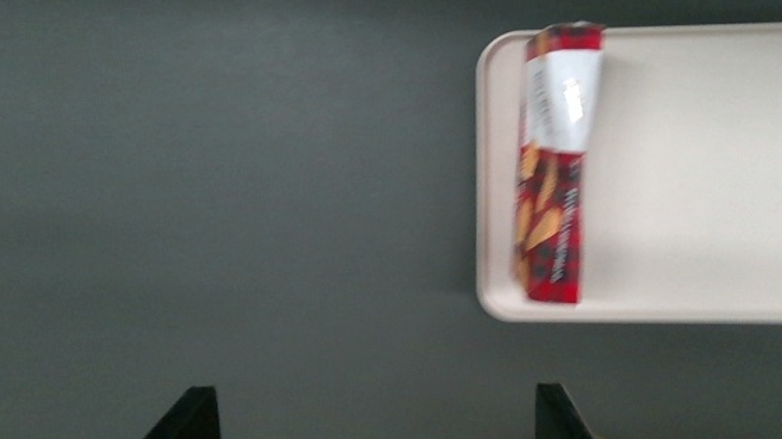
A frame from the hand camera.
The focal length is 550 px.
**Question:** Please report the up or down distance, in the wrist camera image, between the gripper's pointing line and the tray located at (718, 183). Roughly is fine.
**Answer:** 1 inch up

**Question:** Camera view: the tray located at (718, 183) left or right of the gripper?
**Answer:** right

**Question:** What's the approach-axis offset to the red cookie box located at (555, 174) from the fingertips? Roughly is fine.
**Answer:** roughly 10 inches

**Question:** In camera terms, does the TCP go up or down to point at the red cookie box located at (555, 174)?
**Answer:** up

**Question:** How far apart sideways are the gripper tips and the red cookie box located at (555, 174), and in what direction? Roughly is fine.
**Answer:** 5 inches to the right

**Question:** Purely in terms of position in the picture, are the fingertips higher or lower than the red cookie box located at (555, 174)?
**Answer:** lower

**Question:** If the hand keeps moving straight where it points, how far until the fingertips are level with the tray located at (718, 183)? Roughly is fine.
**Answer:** roughly 13 inches

